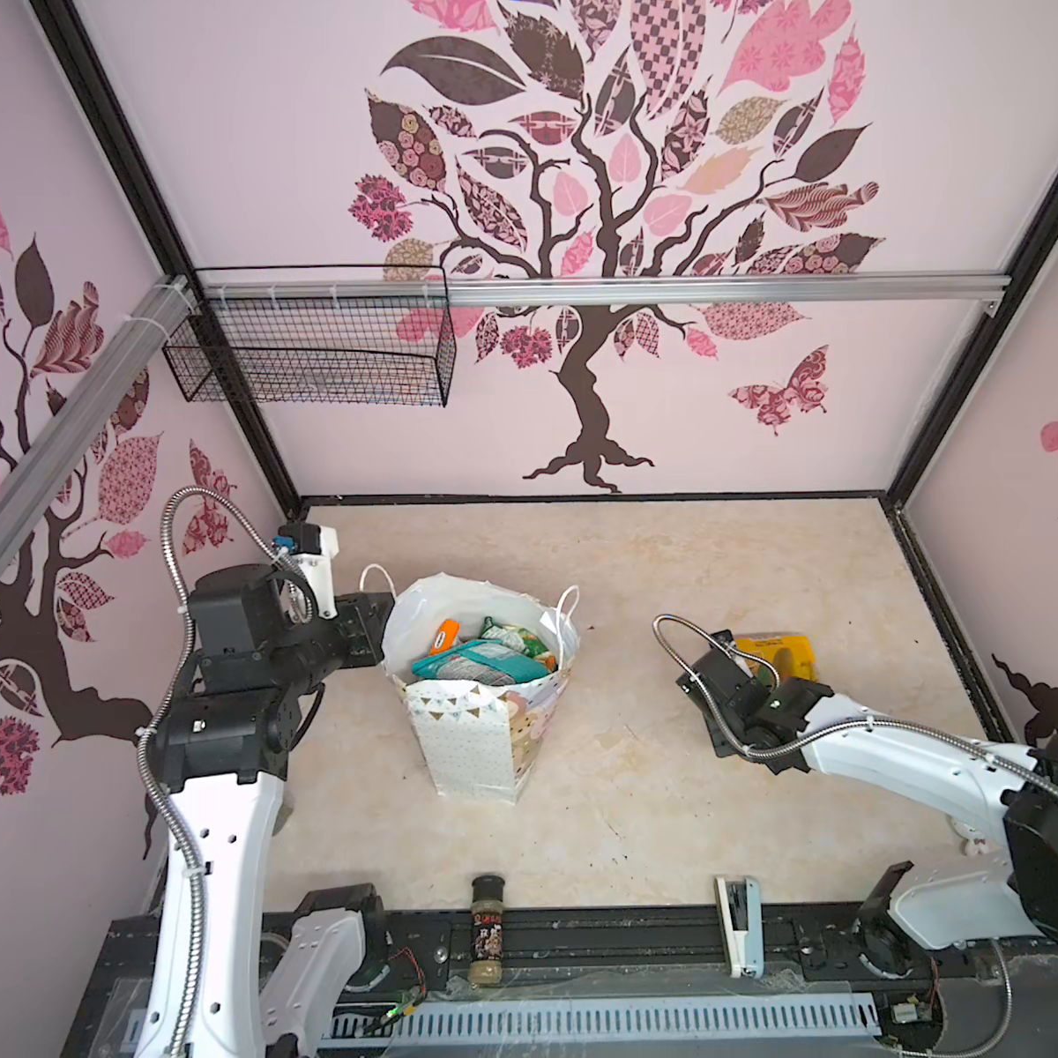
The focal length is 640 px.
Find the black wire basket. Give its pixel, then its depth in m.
(262, 350), 1.228 m
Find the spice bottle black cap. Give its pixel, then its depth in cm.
(488, 919), 74.9 cm
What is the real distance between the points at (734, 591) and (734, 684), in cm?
44.1
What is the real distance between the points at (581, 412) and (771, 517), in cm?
41.4
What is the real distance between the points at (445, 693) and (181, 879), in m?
0.320
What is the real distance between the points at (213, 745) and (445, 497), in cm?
86.7
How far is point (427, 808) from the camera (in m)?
0.867
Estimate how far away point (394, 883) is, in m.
0.809
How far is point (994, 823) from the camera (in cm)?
46.4
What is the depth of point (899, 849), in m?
0.834
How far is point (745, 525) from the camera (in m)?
1.197
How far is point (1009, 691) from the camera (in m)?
0.992
